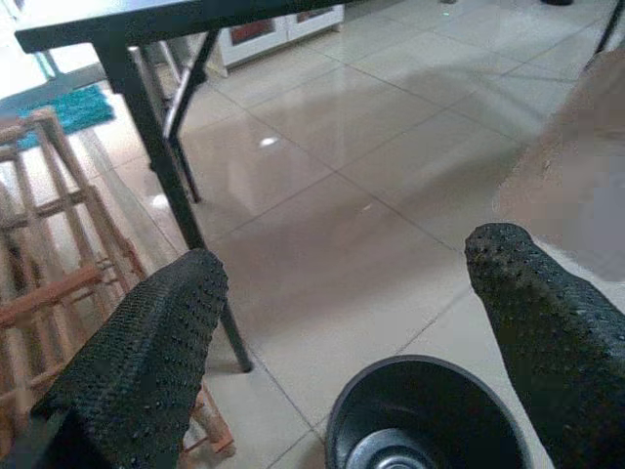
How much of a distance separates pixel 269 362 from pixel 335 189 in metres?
0.53

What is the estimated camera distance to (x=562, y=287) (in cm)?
7.2

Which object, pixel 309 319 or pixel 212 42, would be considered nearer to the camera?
pixel 212 42

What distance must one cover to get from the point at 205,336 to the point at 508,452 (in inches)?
22.19

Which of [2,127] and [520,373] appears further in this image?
[2,127]

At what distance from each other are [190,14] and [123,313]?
324mm

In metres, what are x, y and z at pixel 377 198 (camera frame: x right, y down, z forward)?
(0.166, -0.096, 1.099)

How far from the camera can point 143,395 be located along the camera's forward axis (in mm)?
61

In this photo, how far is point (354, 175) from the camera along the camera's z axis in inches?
46.10

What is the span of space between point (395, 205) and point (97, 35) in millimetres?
865

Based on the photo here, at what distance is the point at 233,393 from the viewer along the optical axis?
0.77 m

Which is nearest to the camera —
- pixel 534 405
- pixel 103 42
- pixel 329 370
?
pixel 534 405

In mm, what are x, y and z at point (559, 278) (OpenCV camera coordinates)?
(45, 8, 74)

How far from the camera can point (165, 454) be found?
6.8 centimetres

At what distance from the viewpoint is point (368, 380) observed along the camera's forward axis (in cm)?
55.5

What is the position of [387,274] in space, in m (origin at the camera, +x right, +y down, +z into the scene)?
(0.164, 0.094, 0.932)

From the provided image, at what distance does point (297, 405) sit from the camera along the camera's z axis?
750mm

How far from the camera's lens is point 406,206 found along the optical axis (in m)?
1.07

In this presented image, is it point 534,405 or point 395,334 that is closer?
point 534,405

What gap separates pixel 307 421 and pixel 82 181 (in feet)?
1.81

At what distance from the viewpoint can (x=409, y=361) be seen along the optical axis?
553mm

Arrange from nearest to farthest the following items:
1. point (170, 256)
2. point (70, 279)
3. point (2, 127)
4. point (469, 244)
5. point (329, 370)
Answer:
point (469, 244)
point (70, 279)
point (2, 127)
point (329, 370)
point (170, 256)

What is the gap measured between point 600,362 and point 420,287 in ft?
2.86
